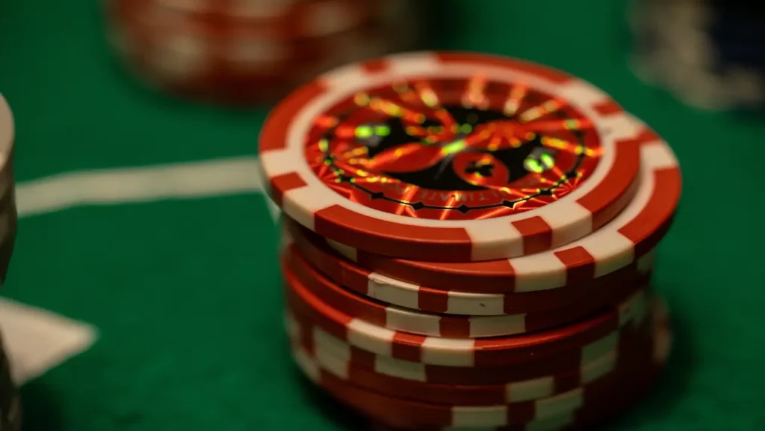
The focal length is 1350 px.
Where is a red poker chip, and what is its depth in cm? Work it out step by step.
Position in the image: (449, 156)
Opposite edges: (262, 153), (639, 159)
Span in the image = sqrt((639 - 262)^2 + (159 - 153)^2) = 377 px
Actual span ≈ 3.9 cm
Distance from the camera = focal length * actual span / span in the image = 1350 * 3.9 / 377 = 14.0 cm
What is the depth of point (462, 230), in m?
0.128
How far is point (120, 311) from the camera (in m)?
0.163
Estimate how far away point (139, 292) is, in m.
0.166
